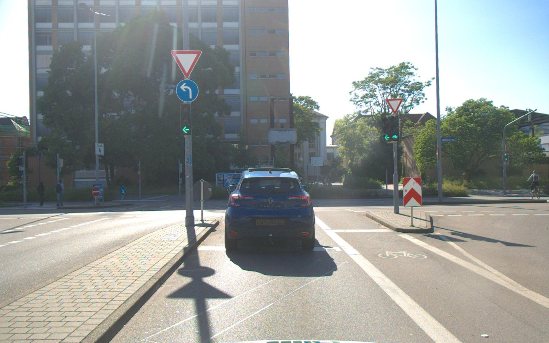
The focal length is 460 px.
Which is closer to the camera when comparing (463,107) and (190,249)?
(190,249)

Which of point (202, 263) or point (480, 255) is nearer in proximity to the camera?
point (202, 263)

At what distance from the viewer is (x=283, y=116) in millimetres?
78602

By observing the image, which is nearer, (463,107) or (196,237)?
(196,237)

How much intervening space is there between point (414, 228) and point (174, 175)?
5371cm

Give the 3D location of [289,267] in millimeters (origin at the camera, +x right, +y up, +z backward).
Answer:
(182, -1578, -7721)

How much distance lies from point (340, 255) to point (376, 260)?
78cm

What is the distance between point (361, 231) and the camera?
39.4 ft

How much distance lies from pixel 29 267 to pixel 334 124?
72522 millimetres

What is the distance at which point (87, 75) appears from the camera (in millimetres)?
48729

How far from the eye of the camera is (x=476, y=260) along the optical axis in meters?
8.19

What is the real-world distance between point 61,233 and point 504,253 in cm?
1114

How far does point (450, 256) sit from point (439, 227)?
4.50 m

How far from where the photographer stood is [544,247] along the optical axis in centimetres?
951

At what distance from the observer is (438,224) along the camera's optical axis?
13.1 meters

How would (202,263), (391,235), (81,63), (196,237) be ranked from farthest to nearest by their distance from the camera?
1. (81,63)
2. (391,235)
3. (196,237)
4. (202,263)

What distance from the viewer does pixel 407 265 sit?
774cm

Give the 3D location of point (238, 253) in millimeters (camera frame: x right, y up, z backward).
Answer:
(-746, -1513, -8600)

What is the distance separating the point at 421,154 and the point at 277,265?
131 ft

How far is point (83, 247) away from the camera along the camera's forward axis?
9.77 meters

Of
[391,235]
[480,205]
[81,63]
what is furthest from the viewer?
[81,63]

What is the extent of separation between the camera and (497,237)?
1079 cm

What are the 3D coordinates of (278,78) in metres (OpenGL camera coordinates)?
(-0.01, 14.70, -78.69)
